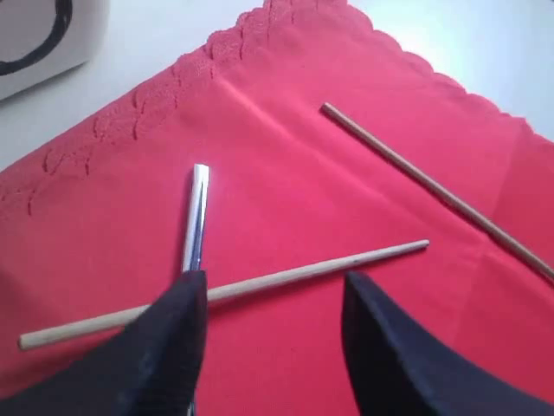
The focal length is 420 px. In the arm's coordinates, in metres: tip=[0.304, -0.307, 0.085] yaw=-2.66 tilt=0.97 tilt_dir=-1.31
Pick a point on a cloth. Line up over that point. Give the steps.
Cloth: at (93, 205)
Going straight down, the gripper lands at: (209, 372)
Offset right in the picture ≈ -0.069 m
Offset up in the picture ≈ 0.079 m
Picture right, in the arm's axes = (cos(yaw), sin(yaw)) = (cos(-2.66), sin(-2.66)) = (-0.886, -0.463)
Picture up, in the arm's axes = (-sin(yaw), cos(yaw)) = (0.463, -0.886)
Move = offset right * picture right + offset up * picture up = -0.069 * (-0.886, -0.463) + 0.079 * (0.463, -0.886) = (0.098, -0.038) m
New position = tip + move = (0.304, -0.307) + (0.098, -0.038) = (0.402, -0.345) m
Distance to move = sqrt(0.098^2 + (-0.038)^2) = 0.105 m
Lined up to begin with (within 0.02 m)? 0.105 >= 0.02, so no
